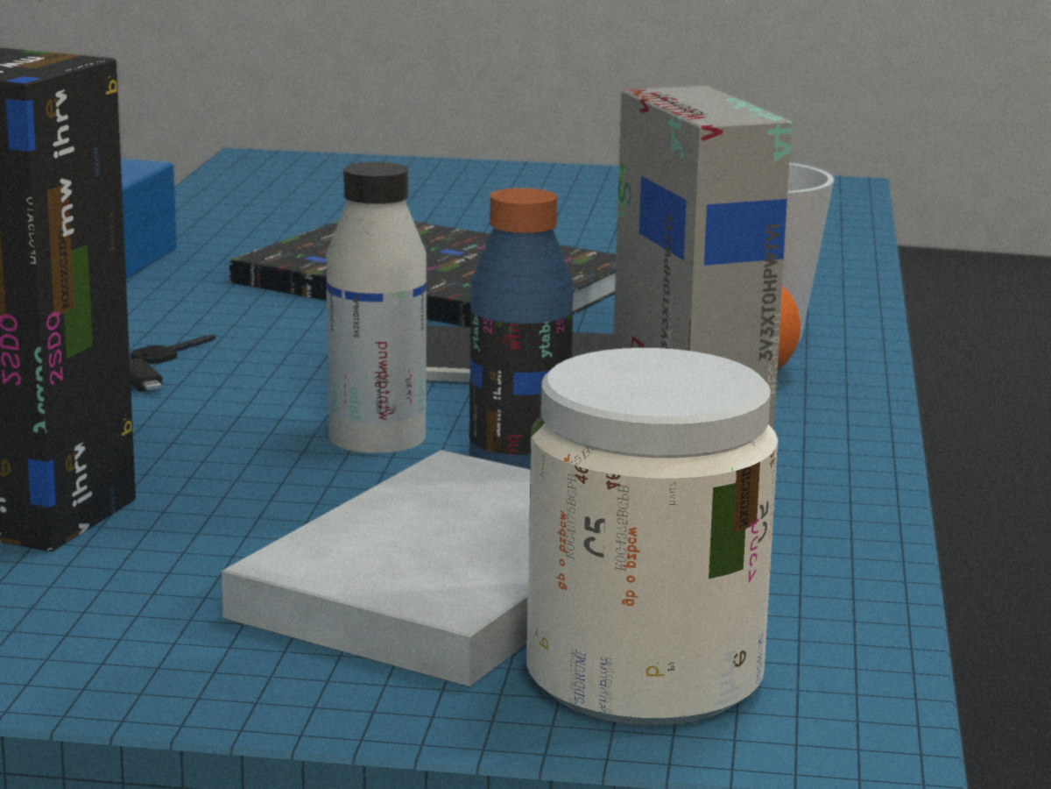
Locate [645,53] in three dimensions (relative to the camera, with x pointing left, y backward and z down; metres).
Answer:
(-0.221, -3.943, -0.630)

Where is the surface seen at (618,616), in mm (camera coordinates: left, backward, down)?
(-32, -733, 76)

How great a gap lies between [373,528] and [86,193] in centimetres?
18.1

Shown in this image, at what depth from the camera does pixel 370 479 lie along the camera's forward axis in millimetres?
973

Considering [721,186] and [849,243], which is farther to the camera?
[849,243]

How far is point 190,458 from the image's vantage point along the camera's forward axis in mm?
996

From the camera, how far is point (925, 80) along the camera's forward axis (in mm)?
3843

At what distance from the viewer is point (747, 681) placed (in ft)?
2.487

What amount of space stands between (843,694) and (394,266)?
1.040 ft

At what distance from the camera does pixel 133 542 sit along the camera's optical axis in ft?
2.951

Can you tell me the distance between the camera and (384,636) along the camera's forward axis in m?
0.789

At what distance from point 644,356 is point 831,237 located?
66.0 centimetres

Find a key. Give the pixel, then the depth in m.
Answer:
(168, 351), 1.140 m

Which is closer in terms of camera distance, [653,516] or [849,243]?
[653,516]

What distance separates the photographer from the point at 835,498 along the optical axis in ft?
3.155

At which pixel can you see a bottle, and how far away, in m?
(377, 316), 0.985 m

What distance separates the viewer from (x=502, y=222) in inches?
37.08

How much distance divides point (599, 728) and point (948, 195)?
10.737ft

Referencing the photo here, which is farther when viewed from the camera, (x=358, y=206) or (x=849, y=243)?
(x=849, y=243)
